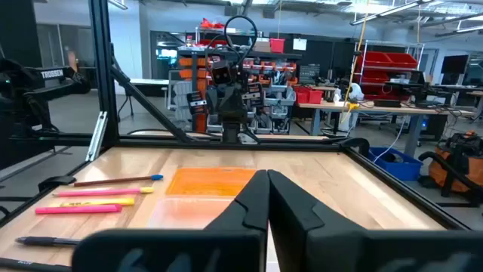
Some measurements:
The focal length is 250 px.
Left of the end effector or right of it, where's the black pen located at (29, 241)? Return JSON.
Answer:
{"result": "left"}
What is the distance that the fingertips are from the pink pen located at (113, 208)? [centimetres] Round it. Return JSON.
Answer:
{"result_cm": 40}
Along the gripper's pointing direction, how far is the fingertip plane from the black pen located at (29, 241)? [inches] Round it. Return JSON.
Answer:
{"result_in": 7}
